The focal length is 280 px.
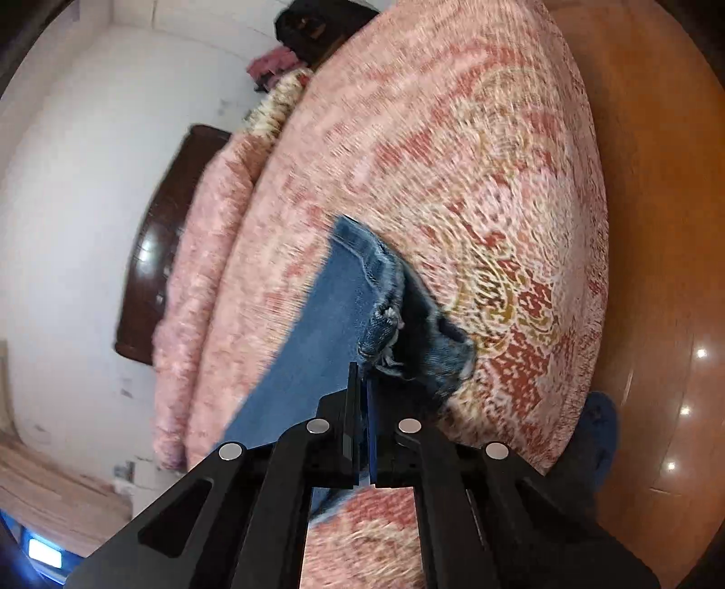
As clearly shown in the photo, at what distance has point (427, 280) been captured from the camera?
13.5 centimetres

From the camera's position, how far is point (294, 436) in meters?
0.074

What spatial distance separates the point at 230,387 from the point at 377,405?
1.287 feet

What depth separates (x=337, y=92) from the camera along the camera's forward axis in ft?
1.566

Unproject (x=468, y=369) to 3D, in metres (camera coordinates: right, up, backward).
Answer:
(0.044, -0.027, -0.108)

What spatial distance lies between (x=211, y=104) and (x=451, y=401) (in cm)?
258.1

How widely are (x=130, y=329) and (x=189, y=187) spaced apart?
1097mm

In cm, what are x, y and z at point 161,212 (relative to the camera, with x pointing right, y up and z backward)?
(-141.8, 64.6, -152.6)

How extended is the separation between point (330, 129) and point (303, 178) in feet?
0.323

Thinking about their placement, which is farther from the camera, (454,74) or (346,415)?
(454,74)

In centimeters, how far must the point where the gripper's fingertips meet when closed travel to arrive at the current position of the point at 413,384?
2.3

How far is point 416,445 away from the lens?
0.071 m

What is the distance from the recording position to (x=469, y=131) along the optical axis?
0.134 meters

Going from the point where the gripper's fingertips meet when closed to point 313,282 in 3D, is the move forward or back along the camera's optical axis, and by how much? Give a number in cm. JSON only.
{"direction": "forward", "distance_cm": 11.4}

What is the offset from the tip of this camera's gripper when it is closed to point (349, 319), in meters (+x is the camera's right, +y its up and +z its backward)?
(-0.009, 0.026, -0.046)

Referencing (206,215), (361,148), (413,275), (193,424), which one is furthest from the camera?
(206,215)

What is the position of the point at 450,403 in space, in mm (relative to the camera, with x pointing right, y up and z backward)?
(38, -43, -111)

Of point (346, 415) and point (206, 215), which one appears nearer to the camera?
point (346, 415)

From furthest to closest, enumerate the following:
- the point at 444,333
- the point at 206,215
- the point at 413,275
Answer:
the point at 206,215
the point at 413,275
the point at 444,333

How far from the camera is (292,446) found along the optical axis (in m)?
0.069

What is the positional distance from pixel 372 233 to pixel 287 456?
6.22 inches

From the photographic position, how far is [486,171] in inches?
4.71

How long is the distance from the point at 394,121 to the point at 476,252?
0.192 m

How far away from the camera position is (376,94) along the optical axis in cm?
29.9

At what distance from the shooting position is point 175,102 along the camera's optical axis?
1421 mm

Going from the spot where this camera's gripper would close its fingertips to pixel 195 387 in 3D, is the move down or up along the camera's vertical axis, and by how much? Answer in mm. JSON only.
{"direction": "down", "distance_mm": 259}

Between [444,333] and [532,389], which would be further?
[444,333]
